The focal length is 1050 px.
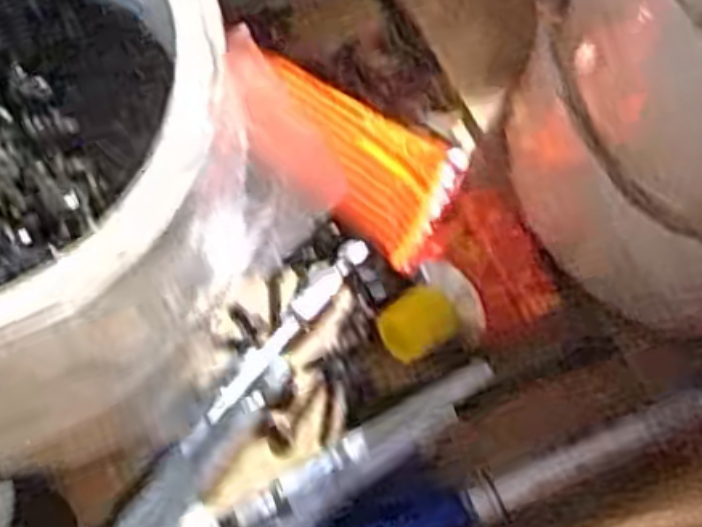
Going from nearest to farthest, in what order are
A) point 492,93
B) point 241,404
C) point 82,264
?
point 82,264 → point 241,404 → point 492,93

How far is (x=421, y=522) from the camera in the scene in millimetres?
220

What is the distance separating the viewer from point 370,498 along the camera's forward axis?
0.225 metres

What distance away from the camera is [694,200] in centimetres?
18.1

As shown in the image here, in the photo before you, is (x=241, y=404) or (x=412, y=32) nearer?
(x=241, y=404)

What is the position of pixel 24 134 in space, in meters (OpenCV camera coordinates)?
(-0.058, -0.023, 0.185)

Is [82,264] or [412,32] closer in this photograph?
[82,264]

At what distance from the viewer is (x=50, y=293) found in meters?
0.142

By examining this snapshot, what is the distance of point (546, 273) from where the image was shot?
236 millimetres

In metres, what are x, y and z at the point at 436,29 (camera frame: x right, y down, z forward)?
(0.021, -0.058, 0.262)

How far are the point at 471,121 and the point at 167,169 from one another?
123 millimetres

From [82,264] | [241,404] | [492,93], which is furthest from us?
[492,93]

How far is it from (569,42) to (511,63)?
5.9 cm

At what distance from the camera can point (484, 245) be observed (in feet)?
0.792

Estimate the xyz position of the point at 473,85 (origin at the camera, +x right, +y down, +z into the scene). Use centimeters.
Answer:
(3.0, -4.3, 25.8)

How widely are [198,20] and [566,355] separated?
0.371 feet

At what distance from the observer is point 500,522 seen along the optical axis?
214mm

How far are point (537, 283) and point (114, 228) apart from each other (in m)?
0.117

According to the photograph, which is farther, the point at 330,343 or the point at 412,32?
the point at 412,32

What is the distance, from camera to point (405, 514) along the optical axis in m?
0.222

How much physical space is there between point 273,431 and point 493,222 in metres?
0.069

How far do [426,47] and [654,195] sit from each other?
0.298 feet

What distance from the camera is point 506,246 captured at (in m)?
0.240
